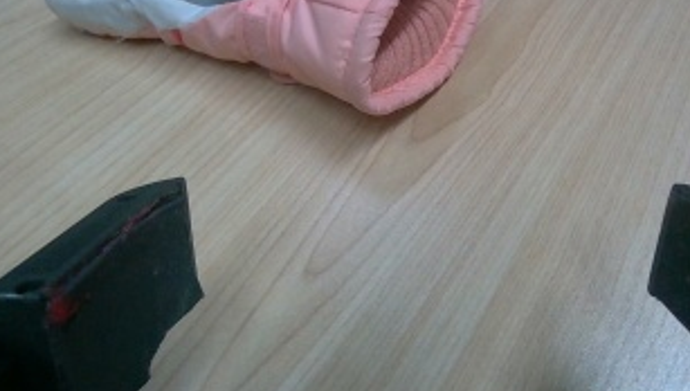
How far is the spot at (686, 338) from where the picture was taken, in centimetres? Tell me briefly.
Measured from the camera, the spot at (686, 338) is 11.4 centimetres away.
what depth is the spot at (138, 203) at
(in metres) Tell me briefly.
The spot at (138, 203) lies at roughly 0.080 metres from the camera.
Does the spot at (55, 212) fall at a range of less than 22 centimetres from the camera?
Yep
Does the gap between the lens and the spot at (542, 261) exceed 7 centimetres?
Yep
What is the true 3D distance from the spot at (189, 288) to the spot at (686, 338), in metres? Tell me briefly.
Going straight from the spot at (189, 288) to the spot at (686, 338) covers 0.116 metres.
